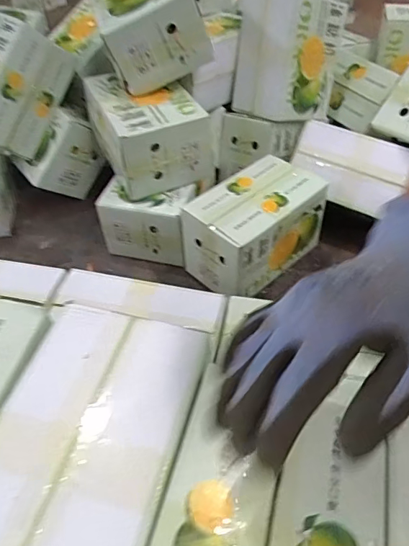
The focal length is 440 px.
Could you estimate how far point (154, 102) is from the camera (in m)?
0.884

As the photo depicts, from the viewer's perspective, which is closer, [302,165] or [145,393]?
[145,393]

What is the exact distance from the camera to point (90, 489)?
0.341m

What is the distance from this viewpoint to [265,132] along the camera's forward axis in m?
0.991

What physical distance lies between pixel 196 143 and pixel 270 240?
24.7 centimetres

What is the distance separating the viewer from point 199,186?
37.80 inches

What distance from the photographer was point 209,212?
2.698 feet

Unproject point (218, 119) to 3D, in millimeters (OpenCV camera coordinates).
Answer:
(36, -394, 1097)

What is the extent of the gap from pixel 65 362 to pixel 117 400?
0.066 metres

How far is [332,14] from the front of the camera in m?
0.925

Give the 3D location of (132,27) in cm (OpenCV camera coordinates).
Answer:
(-13.2, -45.2, 77.6)

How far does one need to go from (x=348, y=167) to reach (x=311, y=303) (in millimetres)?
753

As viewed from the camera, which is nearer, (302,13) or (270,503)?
(270,503)

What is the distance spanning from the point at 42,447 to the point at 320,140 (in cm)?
82.4

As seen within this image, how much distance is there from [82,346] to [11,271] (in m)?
0.385

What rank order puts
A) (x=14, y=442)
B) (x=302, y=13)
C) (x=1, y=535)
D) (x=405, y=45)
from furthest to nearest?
(x=405, y=45) → (x=302, y=13) → (x=14, y=442) → (x=1, y=535)

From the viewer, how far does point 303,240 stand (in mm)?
944

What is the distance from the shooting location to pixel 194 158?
35.20 inches

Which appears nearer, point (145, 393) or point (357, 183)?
point (145, 393)

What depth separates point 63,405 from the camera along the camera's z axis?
37.9cm

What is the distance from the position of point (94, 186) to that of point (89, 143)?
13.3 cm

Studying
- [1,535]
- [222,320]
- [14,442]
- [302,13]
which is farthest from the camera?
[302,13]

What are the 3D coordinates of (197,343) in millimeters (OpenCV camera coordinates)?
(-6, 63, 411)
